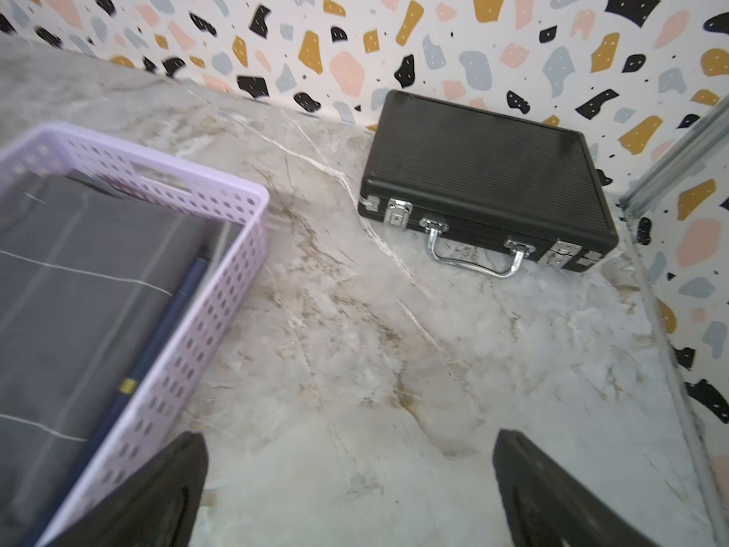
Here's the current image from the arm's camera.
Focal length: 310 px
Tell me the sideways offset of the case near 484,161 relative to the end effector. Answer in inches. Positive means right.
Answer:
6.4
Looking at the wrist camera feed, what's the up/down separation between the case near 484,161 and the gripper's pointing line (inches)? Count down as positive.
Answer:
-1.3
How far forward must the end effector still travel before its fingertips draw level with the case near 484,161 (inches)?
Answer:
13.4
